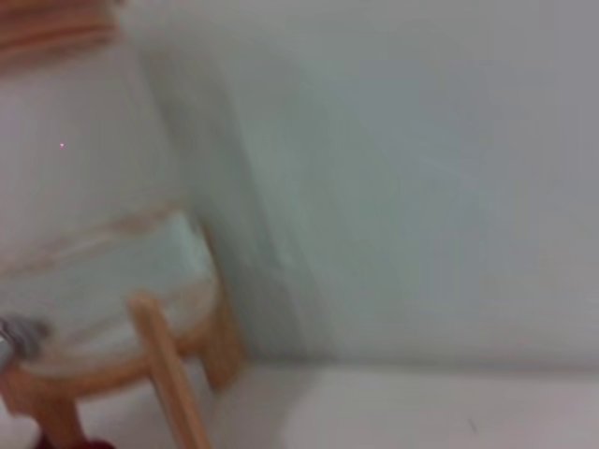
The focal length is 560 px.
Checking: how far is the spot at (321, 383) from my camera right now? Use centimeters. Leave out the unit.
48.0
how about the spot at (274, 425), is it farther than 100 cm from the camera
no
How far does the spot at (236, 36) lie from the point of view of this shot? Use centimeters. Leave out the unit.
42.5
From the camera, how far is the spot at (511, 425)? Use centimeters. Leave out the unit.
37.2
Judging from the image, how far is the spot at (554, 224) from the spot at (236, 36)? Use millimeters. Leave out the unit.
262
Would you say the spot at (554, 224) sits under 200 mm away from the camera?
no
